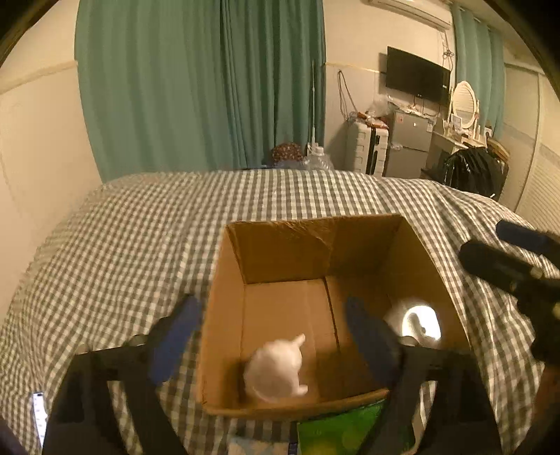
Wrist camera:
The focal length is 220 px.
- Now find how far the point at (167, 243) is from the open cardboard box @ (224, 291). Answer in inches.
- about 8.8in
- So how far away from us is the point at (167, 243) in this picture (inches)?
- about 14.3in
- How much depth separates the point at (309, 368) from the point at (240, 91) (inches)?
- about 58.4in
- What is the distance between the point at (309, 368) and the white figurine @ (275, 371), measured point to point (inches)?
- about 3.0in
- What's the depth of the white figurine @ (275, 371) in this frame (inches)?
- about 6.0in
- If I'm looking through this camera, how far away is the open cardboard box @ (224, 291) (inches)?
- about 7.9in
